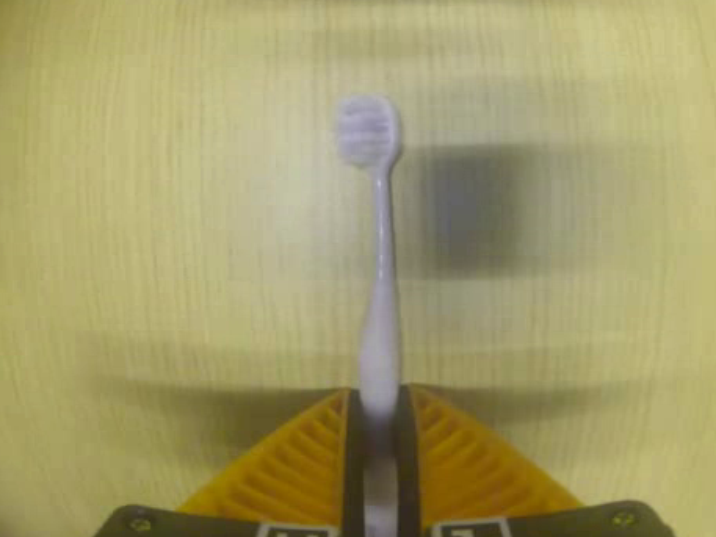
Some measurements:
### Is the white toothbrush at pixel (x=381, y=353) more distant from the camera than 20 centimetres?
No

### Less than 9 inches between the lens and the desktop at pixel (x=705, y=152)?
Yes

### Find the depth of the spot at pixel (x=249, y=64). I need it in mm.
165 millimetres

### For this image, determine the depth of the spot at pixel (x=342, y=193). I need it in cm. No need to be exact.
17 centimetres

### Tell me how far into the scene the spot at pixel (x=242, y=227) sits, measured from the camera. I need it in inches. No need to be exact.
7 inches

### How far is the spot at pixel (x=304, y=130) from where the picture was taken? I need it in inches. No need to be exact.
7 inches

